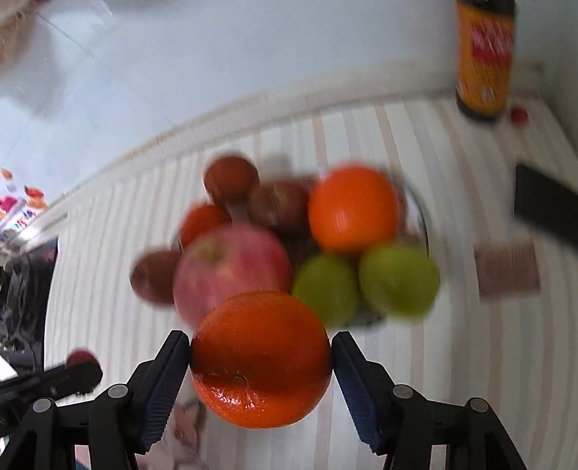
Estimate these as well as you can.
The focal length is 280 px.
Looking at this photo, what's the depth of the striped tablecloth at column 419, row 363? Roughly 8.2 inches
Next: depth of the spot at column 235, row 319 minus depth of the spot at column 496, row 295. Roughly -3.9 inches
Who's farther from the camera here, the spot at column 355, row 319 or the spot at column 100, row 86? The spot at column 100, row 86
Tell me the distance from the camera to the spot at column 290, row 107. Roughly 13.6 inches
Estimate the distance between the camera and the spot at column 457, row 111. Roughly 11.0 inches
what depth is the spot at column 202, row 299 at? Roughly 7.6 inches
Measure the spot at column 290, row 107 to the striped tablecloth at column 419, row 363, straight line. Roughly 13.0 inches
